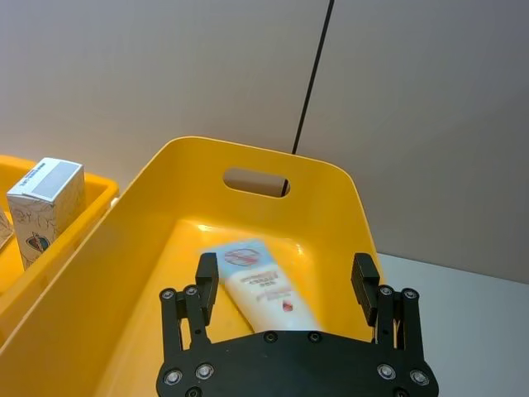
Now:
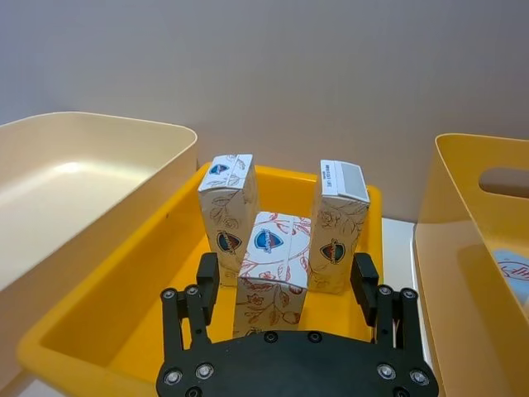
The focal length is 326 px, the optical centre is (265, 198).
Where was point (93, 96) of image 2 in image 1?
out of view
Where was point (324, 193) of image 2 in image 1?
[10, 192]
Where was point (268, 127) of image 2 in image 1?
[39, 117]
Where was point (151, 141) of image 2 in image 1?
out of view
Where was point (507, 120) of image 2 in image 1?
[239, 128]
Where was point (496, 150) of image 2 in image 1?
[229, 153]
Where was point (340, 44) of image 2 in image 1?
[86, 44]
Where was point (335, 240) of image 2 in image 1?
[36, 233]
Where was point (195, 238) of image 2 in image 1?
out of view
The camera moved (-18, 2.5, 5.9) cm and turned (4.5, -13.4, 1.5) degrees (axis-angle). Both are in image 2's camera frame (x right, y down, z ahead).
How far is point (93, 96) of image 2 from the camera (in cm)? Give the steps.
Same point in image 1: out of view, so can't triangulate
Depth ≈ 44.0 cm
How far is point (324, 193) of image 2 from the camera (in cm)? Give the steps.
Same point in image 1: (10, 192)
Lens distortion: small
Corrected for the turn = (10, 192) rotated by (-4.5, 13.4, -1.5) degrees = (115, 222)
Shift in x = 115 - 324 = -209 px
Pixels from centre = 115 - 265 = -150 px
Depth = (focal length * move right - pixels from centre * move ahead) / shift = (326 * (-18) - (-150) * 5.9) / (-209) = (-5868 - (-885)) / (-209) = -4983 / (-209) = 23.8 cm
